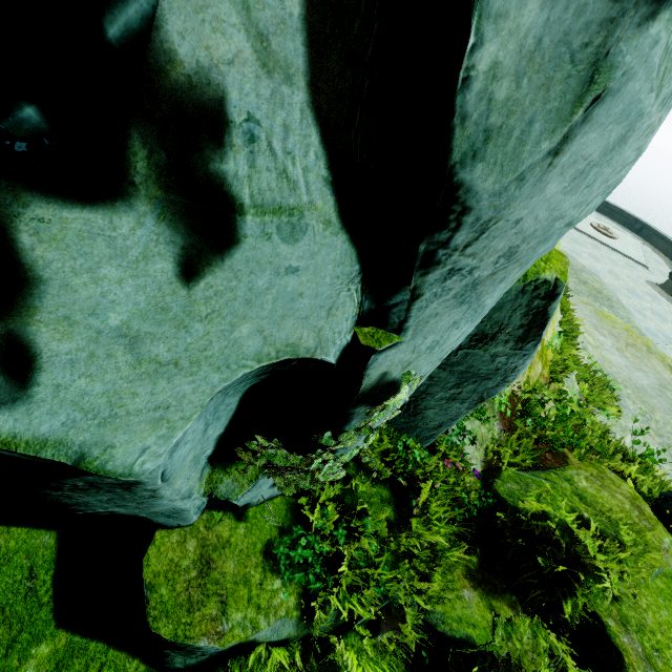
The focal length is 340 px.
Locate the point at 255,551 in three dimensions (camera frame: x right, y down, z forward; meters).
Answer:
(-0.77, 2.07, 3.23)

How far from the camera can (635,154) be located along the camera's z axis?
79.4 inches

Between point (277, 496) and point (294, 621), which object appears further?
point (277, 496)

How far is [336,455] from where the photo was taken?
10.3 feet

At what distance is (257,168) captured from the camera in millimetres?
1362

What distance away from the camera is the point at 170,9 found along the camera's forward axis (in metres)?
1.02

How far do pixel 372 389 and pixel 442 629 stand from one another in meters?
3.19

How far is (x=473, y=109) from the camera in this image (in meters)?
1.35

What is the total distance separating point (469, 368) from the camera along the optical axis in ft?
12.4

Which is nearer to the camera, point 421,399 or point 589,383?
point 421,399

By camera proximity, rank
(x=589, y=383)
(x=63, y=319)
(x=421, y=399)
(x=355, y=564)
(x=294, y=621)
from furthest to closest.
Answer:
(x=589, y=383) > (x=421, y=399) > (x=355, y=564) > (x=294, y=621) > (x=63, y=319)

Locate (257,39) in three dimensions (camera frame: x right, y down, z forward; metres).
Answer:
(-0.27, -1.03, 1.17)

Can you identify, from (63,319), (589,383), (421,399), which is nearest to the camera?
(63,319)

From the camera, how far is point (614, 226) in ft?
81.1

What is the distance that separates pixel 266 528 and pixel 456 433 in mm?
3151

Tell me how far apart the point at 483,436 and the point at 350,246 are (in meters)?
4.89

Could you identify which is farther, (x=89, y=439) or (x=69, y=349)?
(x=89, y=439)

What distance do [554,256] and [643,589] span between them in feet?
13.4

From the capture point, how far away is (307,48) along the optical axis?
1.27 metres

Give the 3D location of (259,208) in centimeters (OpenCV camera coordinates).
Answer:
(-32, -54, 143)

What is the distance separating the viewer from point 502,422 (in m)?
5.69

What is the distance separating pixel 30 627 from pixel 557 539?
18.3 ft

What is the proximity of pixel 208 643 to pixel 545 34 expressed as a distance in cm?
435
